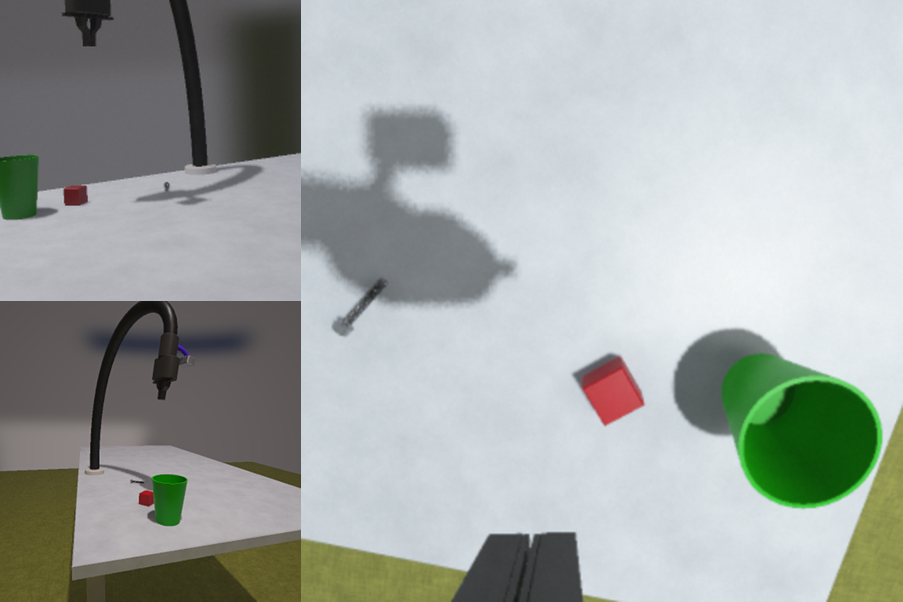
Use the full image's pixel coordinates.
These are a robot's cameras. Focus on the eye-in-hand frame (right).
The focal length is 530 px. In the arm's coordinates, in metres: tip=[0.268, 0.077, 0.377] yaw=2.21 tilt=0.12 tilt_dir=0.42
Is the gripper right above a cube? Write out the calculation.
Cube: at (611, 391)
Spot straight below the gripper: (582, 318)
Offset right in the image ≈ 0.022 m
Offset up in the image ≈ -0.050 m
Image right, in the arm's axes = (cos(yaw), sin(yaw)) = (cos(2.21), sin(2.21)) = (-0.597, 0.803)
Image up, in the arm's axes = (-sin(yaw), cos(yaw)) = (-0.803, -0.597)
Move = offset right × image right + offset up × image up = 0.022 × (-0.597, 0.803) + (-0.050) × (-0.803, -0.597) = (0.027, 0.048) m
New position = tip + move = (0.268, 0.077) + (0.027, 0.048) = (0.295, 0.125) m
Length of the move = √(0.027² + 0.048²) = 0.055 m
Lined up (within 0.02 m)? 0.055 ≥ 0.02, so no
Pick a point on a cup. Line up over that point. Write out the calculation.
Cup: at (799, 430)
Spot straight below the gripper: (582, 318)
Offset right in the image ≈ 0.169 m
Offset up in the image ≈ -0.087 m
Image right, in the arm's axes = (cos(yaw), sin(yaw)) = (cos(2.21), sin(2.21)) = (-0.597, 0.803)
Image up, in the arm's axes = (-sin(yaw), cos(yaw)) = (-0.803, -0.597)
Move = offset right × image right + offset up × image up = 0.169 × (-0.597, 0.803) + (-0.087) × (-0.803, -0.597) = (-0.031, 0.188) m
New position = tip + move = (0.268, 0.077) + (-0.031, 0.188) = (0.237, 0.265) m
Length of the move = √((-0.031)² + 0.188²) = 0.191 m
Lined up before moving (within 0.02 m)? 0.191 ≥ 0.02, so no
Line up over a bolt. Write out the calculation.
Bolt: at (358, 309)
Spot straight below the gripper: (582, 318)
Offset right in the image ≈ -0.177 m
Offset up in the image ≈ 0.013 m
Image right, in the arm's axes = (cos(yaw), sin(yaw)) = (cos(2.21), sin(2.21)) = (-0.597, 0.803)
Image up, in the arm's axes = (-sin(yaw), cos(yaw)) = (-0.803, -0.597)
Move = offset right × image right + offset up × image up = -0.177 × (-0.597, 0.803) + 0.013 × (-0.803, -0.597) = (0.095, -0.150) m
New position = tip + move = (0.268, 0.077) + (0.095, -0.150) = (0.363, -0.073) m
Length of the move = √(0.095² + (-0.150)²) = 0.178 m
Lined up before moving (within 0.02 m)? 0.178 ≥ 0.02, so no
